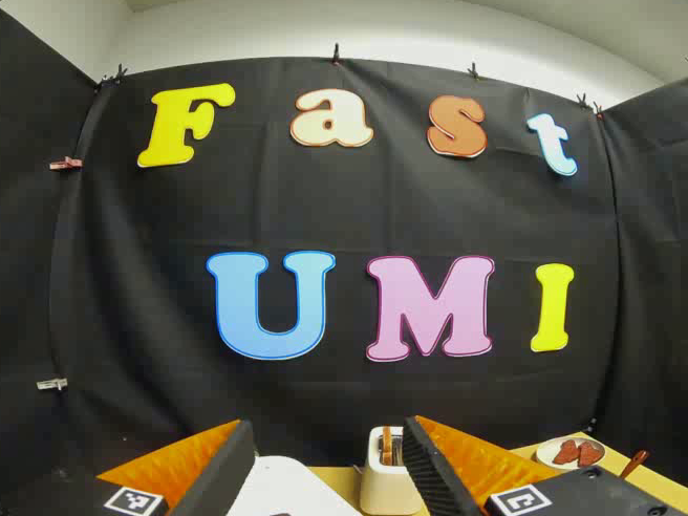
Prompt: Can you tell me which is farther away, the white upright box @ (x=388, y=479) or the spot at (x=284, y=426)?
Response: the spot at (x=284, y=426)

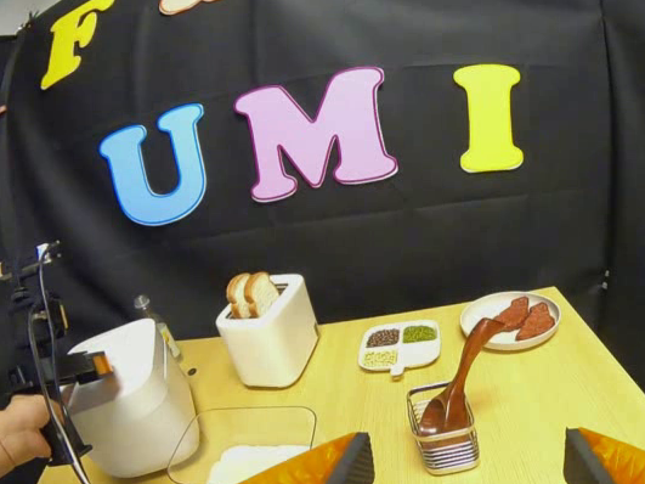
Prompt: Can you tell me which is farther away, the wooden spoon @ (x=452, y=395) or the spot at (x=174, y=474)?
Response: the spot at (x=174, y=474)

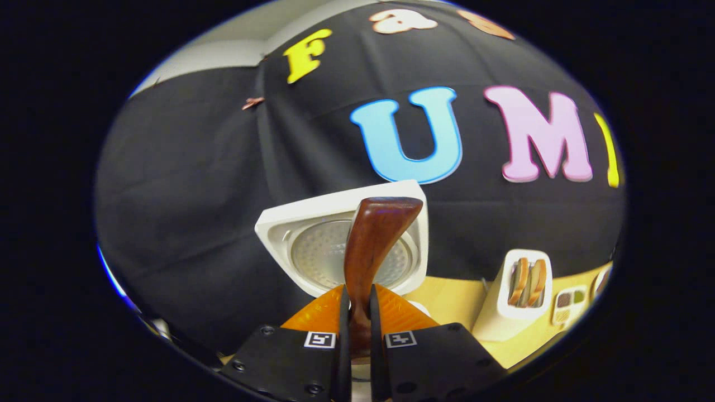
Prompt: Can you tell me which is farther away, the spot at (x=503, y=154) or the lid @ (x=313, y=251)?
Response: the spot at (x=503, y=154)

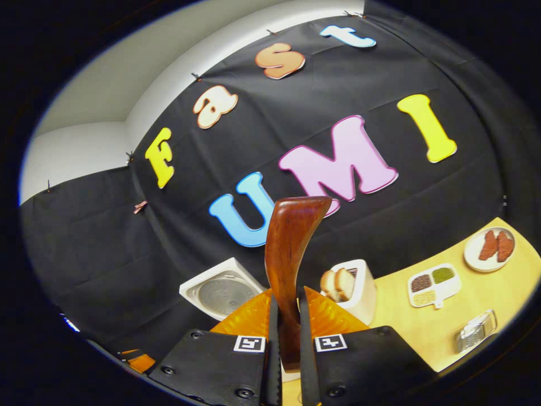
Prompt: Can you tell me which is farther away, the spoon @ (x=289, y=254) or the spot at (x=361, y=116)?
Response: the spot at (x=361, y=116)

